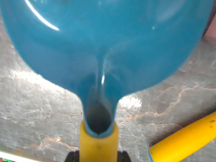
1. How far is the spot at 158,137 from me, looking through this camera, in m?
0.210 m
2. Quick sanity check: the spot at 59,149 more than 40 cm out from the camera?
No
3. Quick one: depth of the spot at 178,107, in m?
0.198 m
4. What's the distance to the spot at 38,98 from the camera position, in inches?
7.8 in
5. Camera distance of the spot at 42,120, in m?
0.207 m
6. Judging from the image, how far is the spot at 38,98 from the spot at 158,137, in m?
0.152 m
